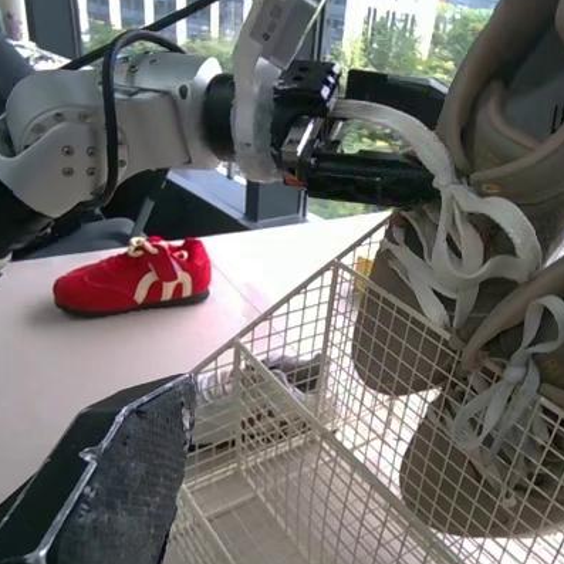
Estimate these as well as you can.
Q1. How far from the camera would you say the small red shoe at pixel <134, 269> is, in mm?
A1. 585 mm.

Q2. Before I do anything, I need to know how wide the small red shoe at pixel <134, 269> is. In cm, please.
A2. 6.6 cm.

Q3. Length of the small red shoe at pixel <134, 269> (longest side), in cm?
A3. 16.2 cm.

